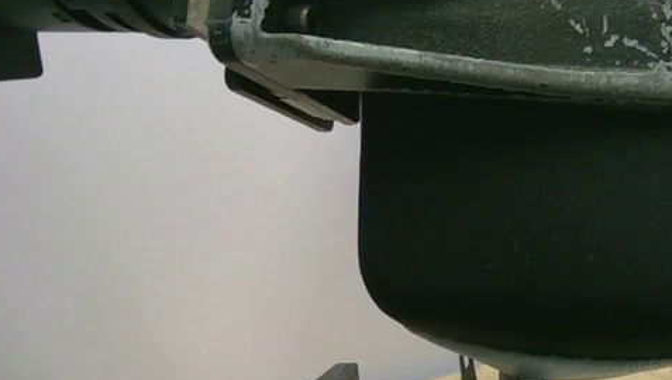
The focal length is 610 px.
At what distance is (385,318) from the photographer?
774 millimetres

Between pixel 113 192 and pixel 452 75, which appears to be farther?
pixel 113 192

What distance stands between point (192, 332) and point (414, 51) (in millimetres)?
662

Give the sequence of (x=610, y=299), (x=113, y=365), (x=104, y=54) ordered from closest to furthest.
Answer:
(x=610, y=299) → (x=104, y=54) → (x=113, y=365)

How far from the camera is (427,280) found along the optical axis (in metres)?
0.120

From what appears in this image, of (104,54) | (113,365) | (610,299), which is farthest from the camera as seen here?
(113,365)

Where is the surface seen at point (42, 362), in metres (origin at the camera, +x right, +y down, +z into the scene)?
(-0.302, 0.182, 0.685)

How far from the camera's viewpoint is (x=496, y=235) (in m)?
0.115

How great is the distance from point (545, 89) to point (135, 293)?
25.78 inches

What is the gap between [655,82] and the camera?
10.0cm

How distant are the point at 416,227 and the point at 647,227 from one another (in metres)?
0.044

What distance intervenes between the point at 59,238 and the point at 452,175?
629 millimetres

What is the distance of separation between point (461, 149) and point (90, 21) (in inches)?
4.45

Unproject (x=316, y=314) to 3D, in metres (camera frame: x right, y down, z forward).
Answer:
(-0.022, 0.152, 0.750)

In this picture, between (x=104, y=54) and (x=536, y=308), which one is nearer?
(x=536, y=308)

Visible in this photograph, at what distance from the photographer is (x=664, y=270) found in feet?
0.335

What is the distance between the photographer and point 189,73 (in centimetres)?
67.4

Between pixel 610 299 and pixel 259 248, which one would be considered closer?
pixel 610 299

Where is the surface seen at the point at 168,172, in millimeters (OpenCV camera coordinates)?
(-174, -18, 685)

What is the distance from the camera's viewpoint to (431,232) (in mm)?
120

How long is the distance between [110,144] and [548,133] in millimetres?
617

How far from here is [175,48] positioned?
666mm

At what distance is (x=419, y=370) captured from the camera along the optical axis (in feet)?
2.602
